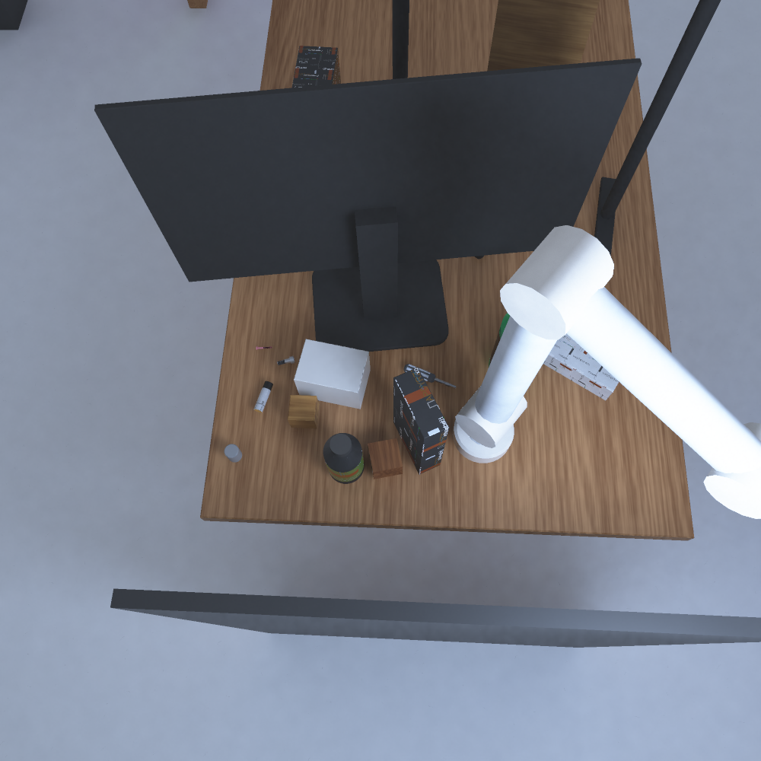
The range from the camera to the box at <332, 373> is 104 centimetres.
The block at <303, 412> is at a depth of 105 centimetres.
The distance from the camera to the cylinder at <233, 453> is 104 centimetres.
